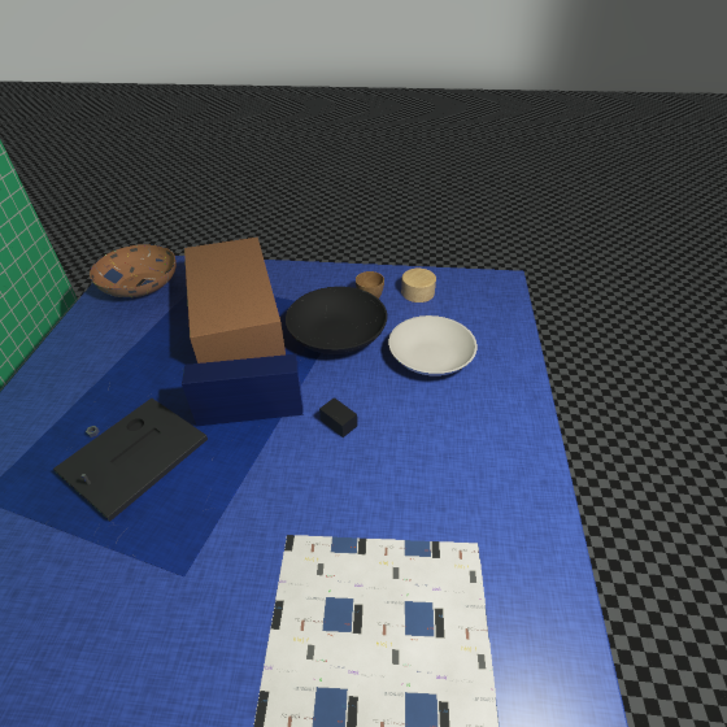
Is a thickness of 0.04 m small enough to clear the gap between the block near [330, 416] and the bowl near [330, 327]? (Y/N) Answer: Y
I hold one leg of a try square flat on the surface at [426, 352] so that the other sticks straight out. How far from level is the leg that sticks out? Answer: 90°
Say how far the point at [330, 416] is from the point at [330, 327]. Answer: 0.20 m
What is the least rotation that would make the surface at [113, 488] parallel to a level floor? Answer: 0°
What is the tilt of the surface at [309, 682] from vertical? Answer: 90°
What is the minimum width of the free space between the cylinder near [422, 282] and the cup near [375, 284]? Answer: 0.03 m
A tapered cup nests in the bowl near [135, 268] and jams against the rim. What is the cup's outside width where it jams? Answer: 0.14 m
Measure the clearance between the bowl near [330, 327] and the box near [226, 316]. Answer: 0.01 m
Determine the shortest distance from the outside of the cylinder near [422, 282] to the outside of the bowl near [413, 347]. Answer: 0.07 m
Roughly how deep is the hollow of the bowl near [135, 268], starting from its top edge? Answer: 0.04 m
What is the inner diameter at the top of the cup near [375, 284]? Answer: 0.05 m
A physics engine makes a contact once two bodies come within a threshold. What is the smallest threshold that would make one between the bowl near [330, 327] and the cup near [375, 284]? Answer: 0.01 m
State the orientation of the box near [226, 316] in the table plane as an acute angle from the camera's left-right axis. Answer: 74°
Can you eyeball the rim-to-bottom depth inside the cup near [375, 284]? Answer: 0.03 m
